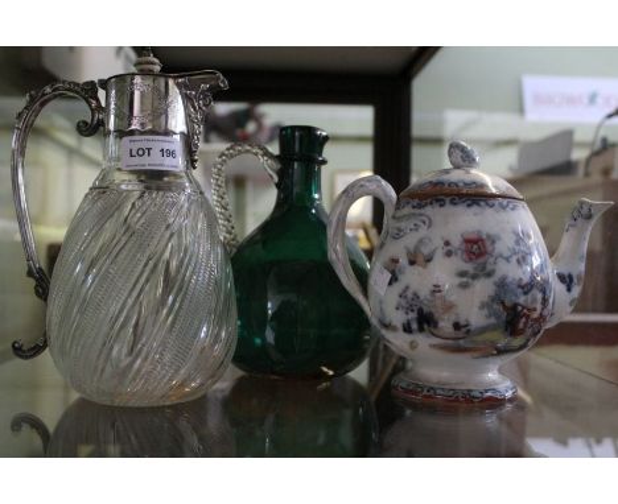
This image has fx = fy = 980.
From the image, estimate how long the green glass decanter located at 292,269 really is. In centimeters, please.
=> 21.7 cm.
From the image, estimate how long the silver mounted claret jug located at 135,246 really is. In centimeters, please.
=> 26.7 cm.
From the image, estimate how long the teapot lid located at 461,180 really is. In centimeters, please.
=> 9.0 cm.
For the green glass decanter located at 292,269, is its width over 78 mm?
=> Yep.
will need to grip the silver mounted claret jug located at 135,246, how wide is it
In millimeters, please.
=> 154 mm.
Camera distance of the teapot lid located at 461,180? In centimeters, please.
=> 79.2 cm.
